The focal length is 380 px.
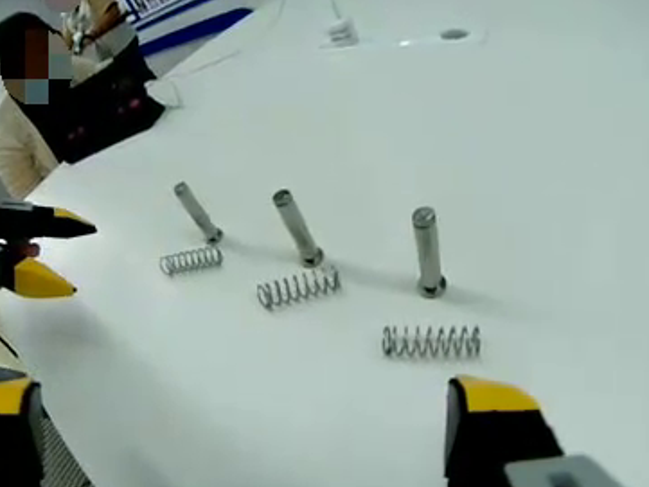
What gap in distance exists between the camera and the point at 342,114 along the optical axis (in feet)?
1.238

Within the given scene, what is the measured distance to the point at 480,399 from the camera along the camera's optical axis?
0.095 meters

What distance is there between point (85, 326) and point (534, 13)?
26.77 inches

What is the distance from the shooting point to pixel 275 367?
0.685 feet

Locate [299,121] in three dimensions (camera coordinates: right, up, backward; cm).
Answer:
(-2.5, 13.3, -39.8)

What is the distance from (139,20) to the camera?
2969 mm

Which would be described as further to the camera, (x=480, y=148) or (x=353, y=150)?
(x=353, y=150)

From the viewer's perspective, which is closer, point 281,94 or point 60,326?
point 60,326

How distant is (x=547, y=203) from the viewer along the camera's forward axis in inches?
8.76

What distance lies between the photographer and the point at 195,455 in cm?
17.9

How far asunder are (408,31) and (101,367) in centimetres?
56.2

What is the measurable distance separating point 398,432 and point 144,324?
0.650ft

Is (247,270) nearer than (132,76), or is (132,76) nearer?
(247,270)

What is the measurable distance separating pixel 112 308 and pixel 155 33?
3782mm

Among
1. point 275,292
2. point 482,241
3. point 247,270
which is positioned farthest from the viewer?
point 247,270

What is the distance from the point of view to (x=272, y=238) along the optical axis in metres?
0.284

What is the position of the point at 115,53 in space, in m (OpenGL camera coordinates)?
(-1.302, 1.231, -1.936)

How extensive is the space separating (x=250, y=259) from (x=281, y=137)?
0.165 m

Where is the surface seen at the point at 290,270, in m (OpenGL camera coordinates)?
(-0.023, -0.018, -0.257)

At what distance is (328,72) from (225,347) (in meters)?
0.383

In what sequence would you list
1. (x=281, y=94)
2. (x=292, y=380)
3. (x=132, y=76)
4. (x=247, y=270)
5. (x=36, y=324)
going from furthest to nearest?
(x=132, y=76)
(x=281, y=94)
(x=36, y=324)
(x=247, y=270)
(x=292, y=380)

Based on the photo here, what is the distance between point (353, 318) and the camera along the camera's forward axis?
0.710ft

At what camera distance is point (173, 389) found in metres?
0.214
